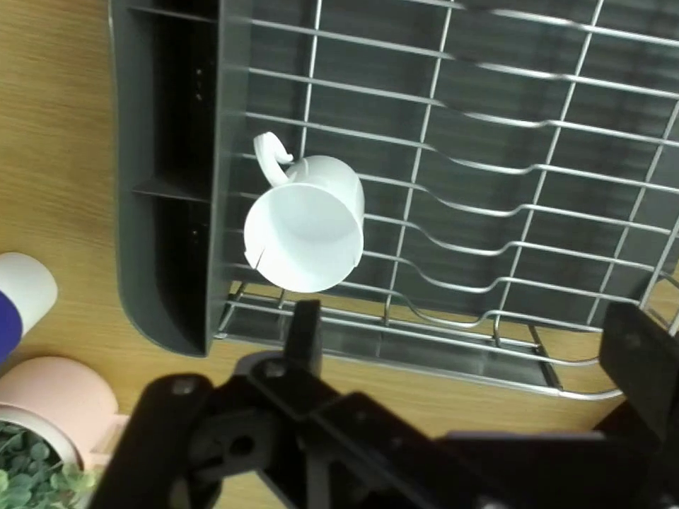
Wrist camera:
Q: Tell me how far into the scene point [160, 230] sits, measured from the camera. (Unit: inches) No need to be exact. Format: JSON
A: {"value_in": 14}
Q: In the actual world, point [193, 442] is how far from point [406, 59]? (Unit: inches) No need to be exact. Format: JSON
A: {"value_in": 12}
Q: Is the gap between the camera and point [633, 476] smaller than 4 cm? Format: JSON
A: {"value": false}
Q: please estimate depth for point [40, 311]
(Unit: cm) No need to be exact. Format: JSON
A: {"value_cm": 50}
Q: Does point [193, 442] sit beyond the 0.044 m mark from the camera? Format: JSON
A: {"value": true}
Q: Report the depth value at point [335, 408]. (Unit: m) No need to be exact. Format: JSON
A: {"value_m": 0.09}
